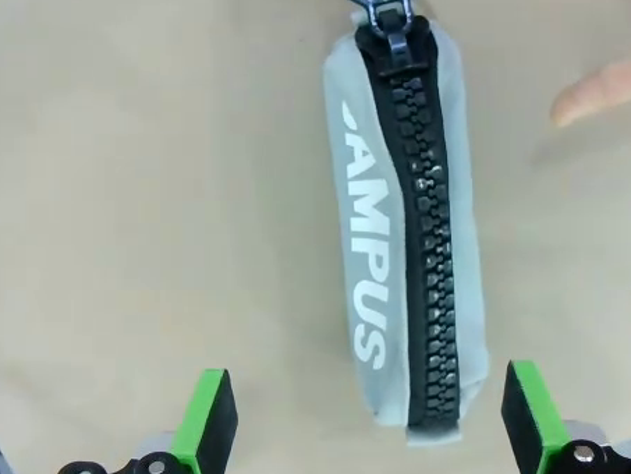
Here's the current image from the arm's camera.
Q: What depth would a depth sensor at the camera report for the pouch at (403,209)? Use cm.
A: 20.6
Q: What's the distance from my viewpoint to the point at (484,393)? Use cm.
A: 31.3
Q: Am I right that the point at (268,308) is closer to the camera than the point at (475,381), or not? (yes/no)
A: no
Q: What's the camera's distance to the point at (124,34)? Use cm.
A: 29.8
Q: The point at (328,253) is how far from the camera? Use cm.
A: 30.8
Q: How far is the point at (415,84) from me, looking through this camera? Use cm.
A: 20.2
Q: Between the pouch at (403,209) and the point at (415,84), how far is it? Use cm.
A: 5.3
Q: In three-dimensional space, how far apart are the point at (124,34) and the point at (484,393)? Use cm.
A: 33.5
